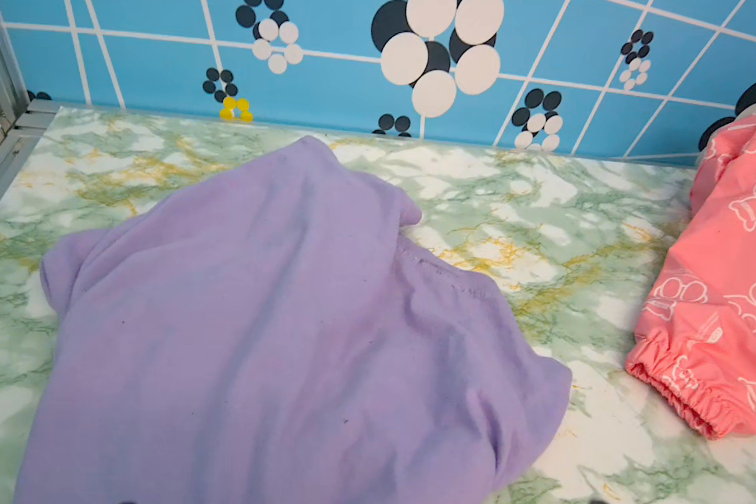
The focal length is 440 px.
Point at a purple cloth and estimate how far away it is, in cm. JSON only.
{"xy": [302, 387], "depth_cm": 25.2}
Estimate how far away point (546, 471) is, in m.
0.297
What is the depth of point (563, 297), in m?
0.409
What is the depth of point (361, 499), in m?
0.223
